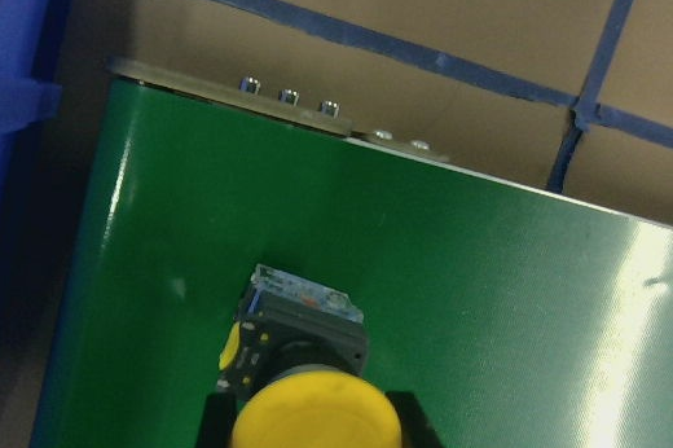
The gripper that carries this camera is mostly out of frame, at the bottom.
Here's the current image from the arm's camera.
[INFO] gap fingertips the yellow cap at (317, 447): 3.3 centimetres
